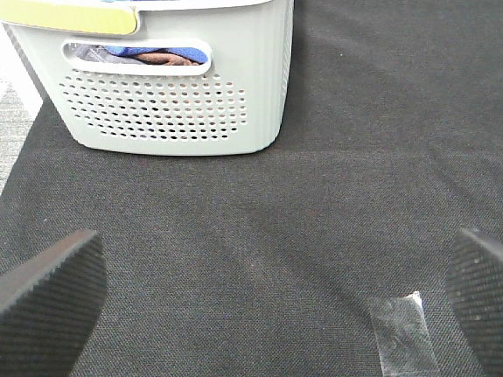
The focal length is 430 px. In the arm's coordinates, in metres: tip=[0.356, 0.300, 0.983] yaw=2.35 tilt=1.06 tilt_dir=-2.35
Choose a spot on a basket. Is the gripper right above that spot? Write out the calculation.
Basket: at (176, 88)
Spot straight below the gripper: below the picture
Error right in the picture: about -0.088 m
Error up in the picture: about 0.234 m
Picture right, in the arm's axes = (cos(yaw), sin(yaw)) = (cos(2.35), sin(2.35)) = (-0.703, 0.711)
Picture up, in the arm's axes = (-sin(yaw), cos(yaw)) = (-0.711, -0.703)
Move = error right * picture right + error up * picture up = -0.088 * (-0.703, 0.711) + 0.234 * (-0.711, -0.703) = (-0.105, -0.227) m
Goal = tip + move = (0.356, 0.300) + (-0.105, -0.227) = (0.251, 0.073) m
Length of the move = sqrt((-0.105)^2 + (-0.227)^2) = 0.250 m
Lined up (within 0.02 m)? 0.250 >= 0.02, so no
